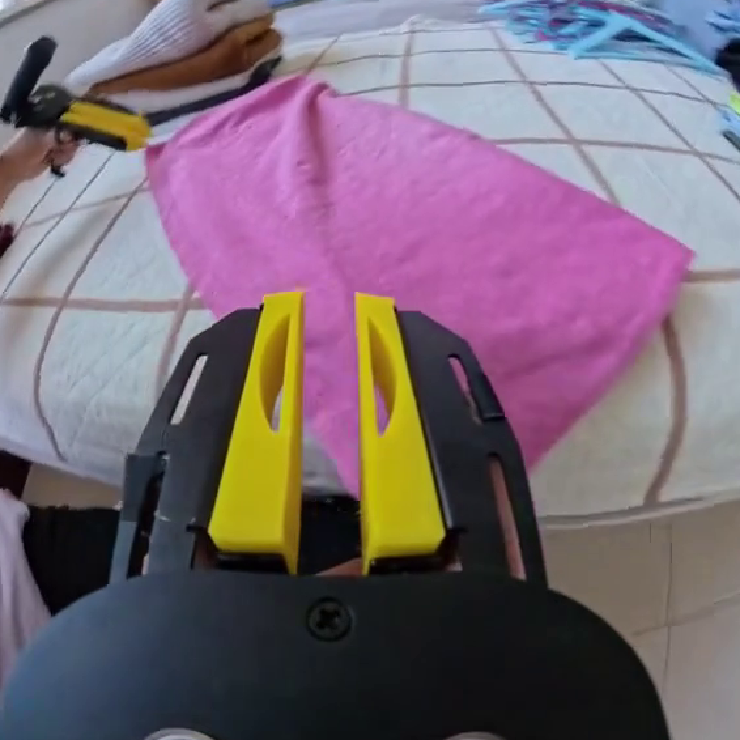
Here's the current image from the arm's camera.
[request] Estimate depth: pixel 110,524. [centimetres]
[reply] Approx. 24.6 cm
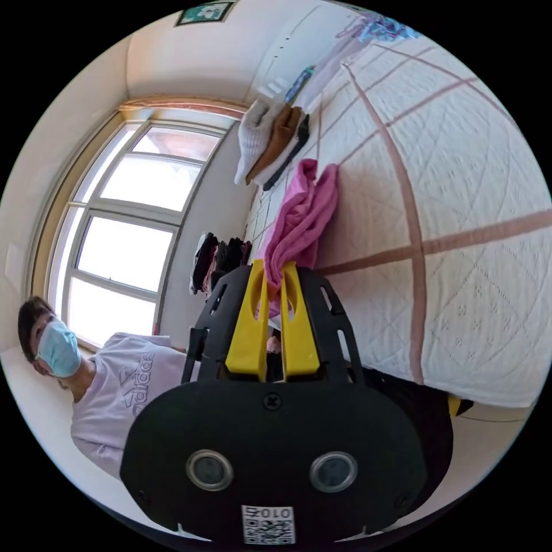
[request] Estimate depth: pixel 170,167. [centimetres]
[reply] Approx. 124.0 cm
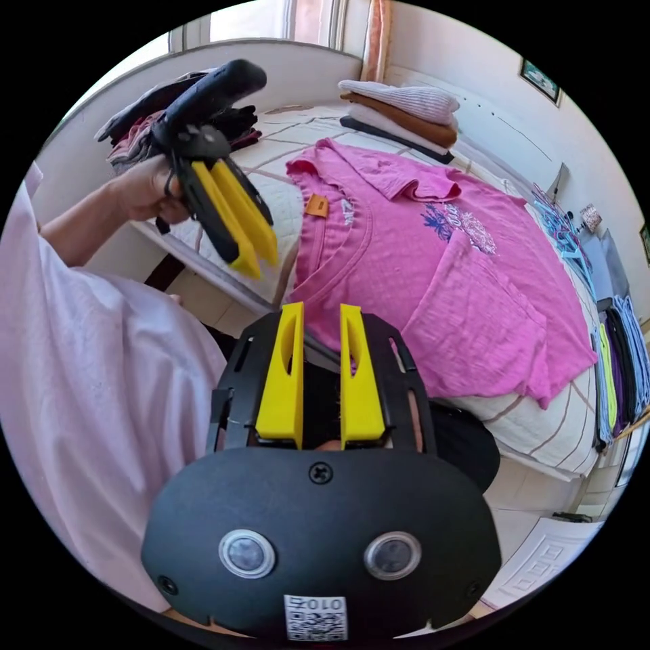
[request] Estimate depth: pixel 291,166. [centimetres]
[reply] Approx. 23.7 cm
